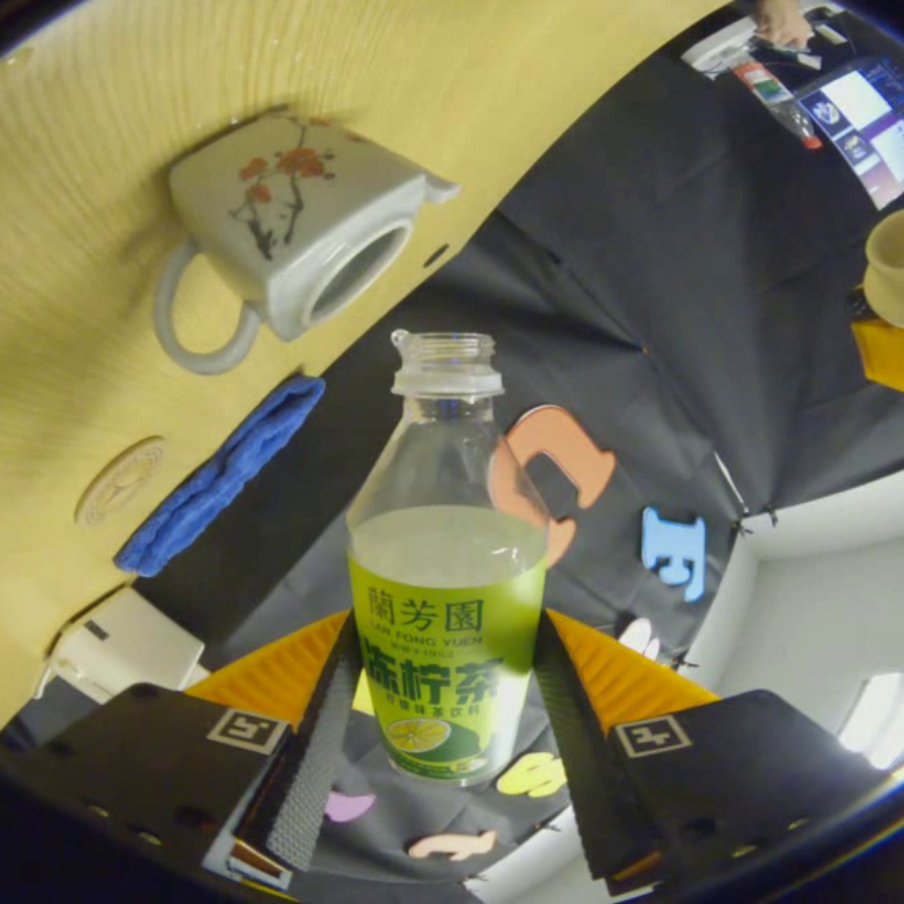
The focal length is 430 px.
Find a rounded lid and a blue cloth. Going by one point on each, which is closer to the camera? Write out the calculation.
Rounded lid: pixel (445, 357), depth ≈ 11.9 cm
Blue cloth: pixel (179, 519), depth ≈ 38.7 cm
Comparison: 11.9 < 38.7
Answer: rounded lid
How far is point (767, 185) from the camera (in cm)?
61.8
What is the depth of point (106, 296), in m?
0.129
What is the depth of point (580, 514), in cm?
96.7
